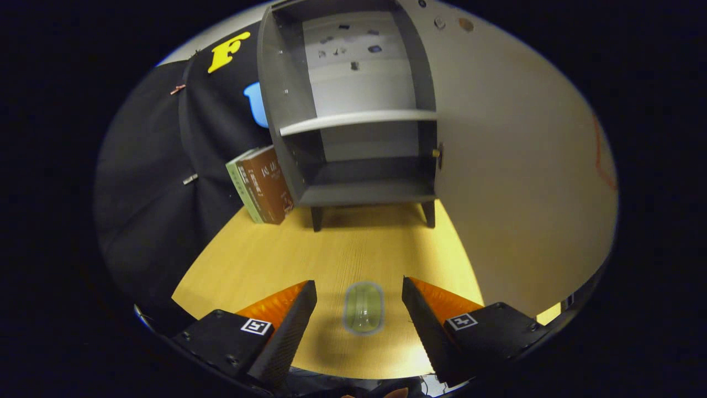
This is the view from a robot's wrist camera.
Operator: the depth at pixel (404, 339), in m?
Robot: 0.132
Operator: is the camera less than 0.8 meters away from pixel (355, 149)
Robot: Yes
